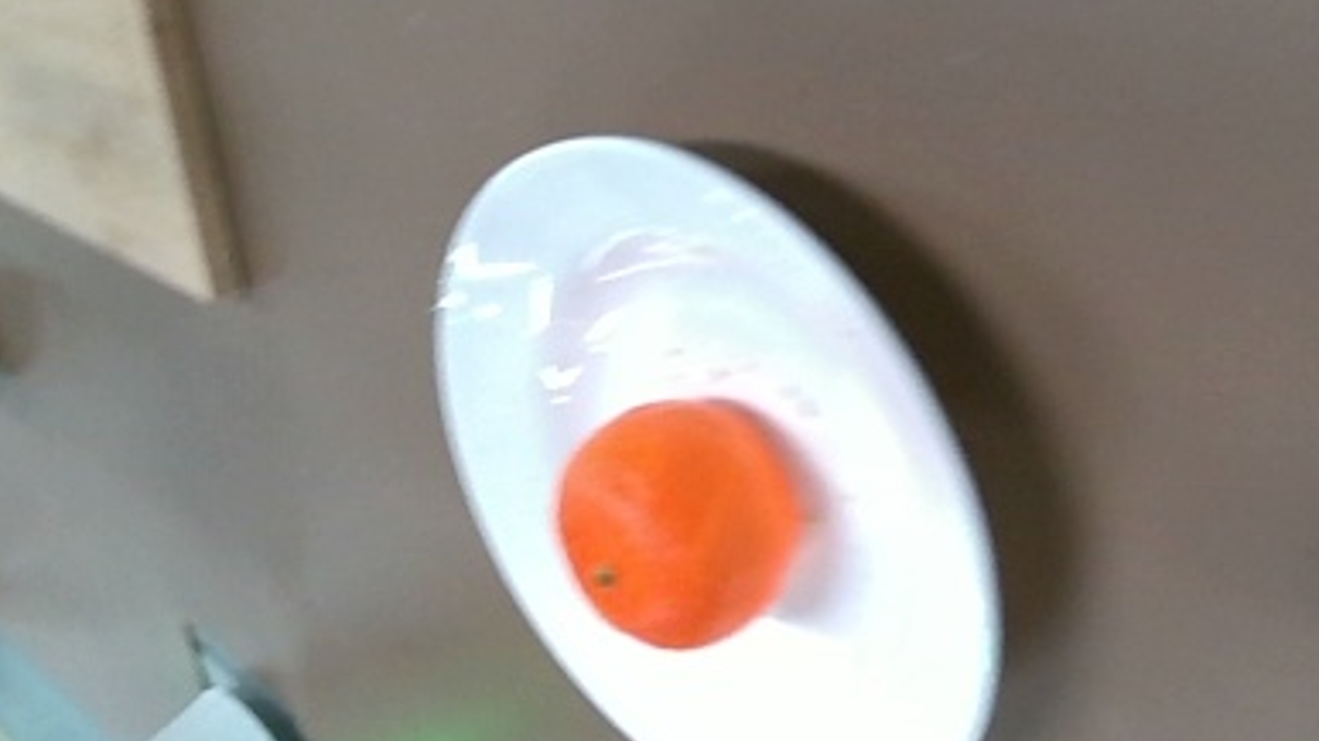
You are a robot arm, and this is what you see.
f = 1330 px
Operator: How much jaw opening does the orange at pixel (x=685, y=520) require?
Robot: Looks like 2.7 in.
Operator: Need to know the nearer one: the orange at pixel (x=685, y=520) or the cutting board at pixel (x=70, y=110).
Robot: The orange is closer to the camera.
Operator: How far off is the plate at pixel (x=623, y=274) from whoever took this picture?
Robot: Looks like 15.5 in.
